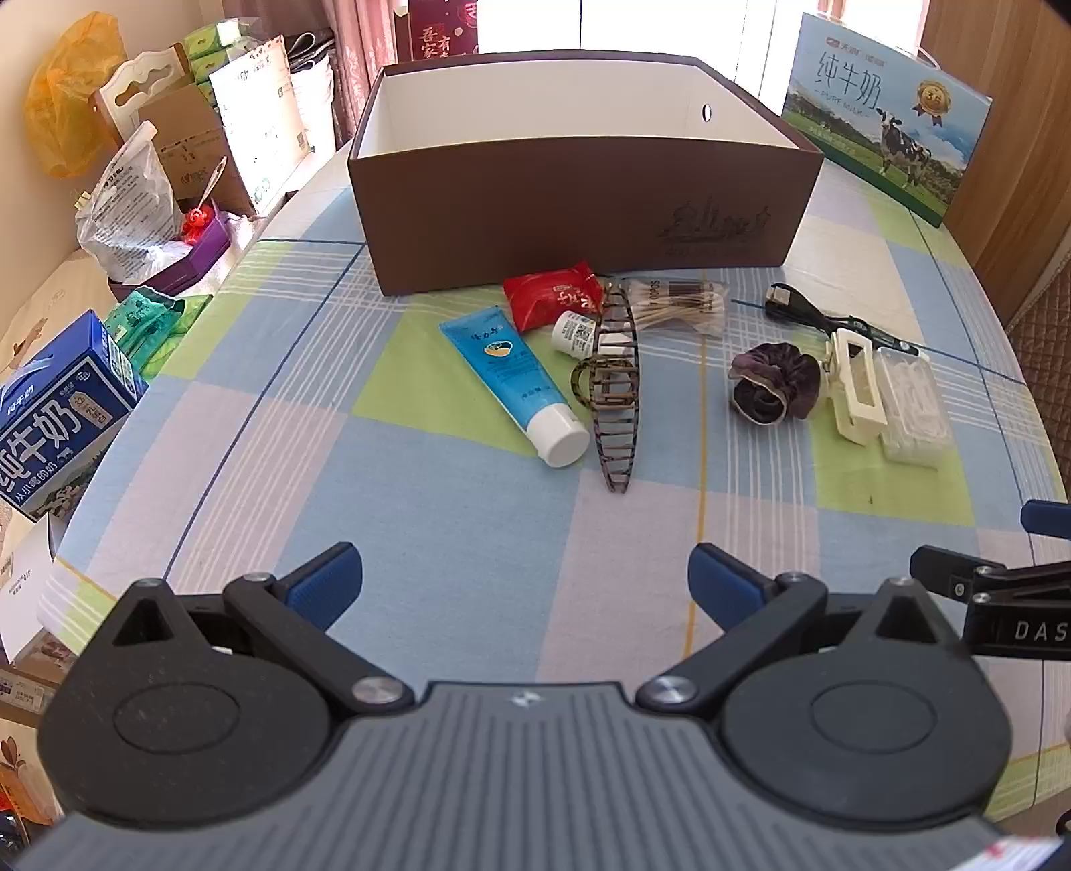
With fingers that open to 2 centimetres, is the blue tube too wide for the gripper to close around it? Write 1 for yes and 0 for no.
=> 1
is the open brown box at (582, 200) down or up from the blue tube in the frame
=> up
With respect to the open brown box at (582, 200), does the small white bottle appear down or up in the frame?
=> down
